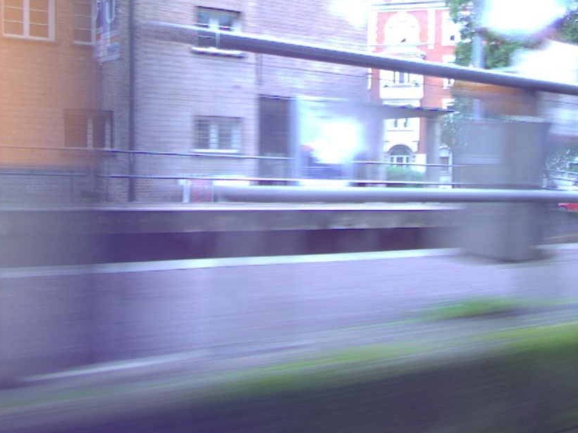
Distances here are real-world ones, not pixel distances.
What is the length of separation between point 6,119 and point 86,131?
24 centimetres

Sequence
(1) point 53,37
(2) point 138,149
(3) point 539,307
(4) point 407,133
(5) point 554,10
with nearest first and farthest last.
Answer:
(1) point 53,37 < (2) point 138,149 < (3) point 539,307 < (5) point 554,10 < (4) point 407,133

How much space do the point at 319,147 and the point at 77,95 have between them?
13218mm

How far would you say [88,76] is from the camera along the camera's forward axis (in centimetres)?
162

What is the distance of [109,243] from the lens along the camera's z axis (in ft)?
5.58

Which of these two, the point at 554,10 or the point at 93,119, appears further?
the point at 554,10

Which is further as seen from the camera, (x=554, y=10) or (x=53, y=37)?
(x=554, y=10)

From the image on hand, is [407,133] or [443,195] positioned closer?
[443,195]

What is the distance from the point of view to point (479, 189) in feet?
9.05

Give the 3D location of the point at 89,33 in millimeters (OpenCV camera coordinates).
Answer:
(-483, -424, 1603)

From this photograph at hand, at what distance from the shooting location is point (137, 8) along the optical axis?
66.6 inches

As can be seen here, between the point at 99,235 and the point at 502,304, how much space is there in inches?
79.1

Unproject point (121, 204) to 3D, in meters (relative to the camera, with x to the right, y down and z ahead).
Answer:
(-0.43, -0.03, 1.73)

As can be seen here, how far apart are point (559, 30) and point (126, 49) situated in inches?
158

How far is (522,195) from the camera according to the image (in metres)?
2.82

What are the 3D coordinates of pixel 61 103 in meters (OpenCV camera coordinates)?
(-0.56, -0.27, 1.63)

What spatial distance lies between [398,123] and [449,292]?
56243 millimetres

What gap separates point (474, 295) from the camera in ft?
10.6

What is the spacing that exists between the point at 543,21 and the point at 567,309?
2.59 metres

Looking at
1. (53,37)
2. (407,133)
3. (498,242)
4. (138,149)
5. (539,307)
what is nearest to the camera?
(53,37)

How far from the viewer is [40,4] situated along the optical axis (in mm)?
1526

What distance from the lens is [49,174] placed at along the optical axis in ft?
5.39

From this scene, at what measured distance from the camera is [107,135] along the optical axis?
169cm
